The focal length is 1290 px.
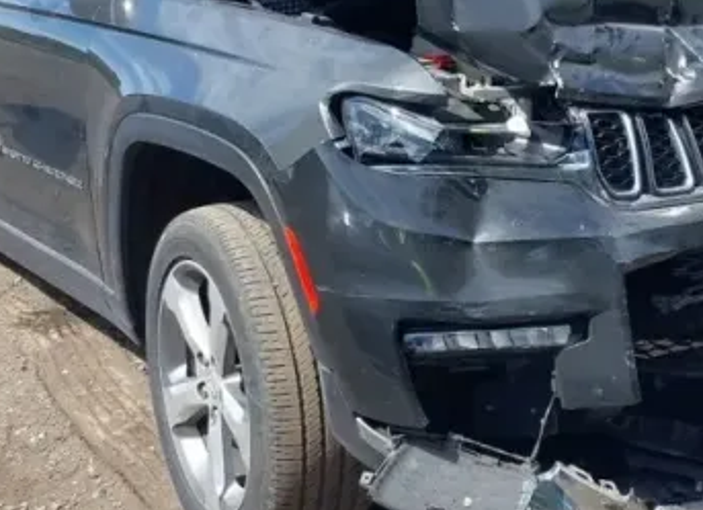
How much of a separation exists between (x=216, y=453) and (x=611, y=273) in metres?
1.20

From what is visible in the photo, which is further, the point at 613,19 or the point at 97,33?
the point at 97,33

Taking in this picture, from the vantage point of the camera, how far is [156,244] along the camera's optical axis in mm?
3613

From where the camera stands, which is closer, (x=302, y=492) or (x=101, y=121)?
(x=302, y=492)

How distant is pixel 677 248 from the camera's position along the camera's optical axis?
9.00ft

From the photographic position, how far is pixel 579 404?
271cm

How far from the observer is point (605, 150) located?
2.79m

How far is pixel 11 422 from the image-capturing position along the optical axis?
4311 millimetres

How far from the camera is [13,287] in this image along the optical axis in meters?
5.66

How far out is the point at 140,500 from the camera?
371 cm

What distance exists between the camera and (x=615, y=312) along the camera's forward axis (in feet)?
8.83

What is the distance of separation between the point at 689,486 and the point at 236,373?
1.12 m

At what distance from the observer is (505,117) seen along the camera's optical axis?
9.14ft

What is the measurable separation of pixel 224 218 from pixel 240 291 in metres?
0.24

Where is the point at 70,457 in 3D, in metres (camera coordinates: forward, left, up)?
(4.02, 0.84, -0.61)

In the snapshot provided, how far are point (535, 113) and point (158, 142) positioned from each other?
1.05 meters

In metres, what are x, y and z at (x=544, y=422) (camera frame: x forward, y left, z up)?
(2.76, -0.41, -0.36)

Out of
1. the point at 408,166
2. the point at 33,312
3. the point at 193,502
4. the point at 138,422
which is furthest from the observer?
the point at 33,312

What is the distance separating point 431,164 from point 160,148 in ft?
3.48

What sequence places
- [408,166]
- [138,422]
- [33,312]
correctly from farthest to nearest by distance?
[33,312] → [138,422] → [408,166]

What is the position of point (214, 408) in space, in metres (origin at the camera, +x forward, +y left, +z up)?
(3.35, 0.35, -0.39)

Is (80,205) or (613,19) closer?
(613,19)

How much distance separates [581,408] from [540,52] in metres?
0.78
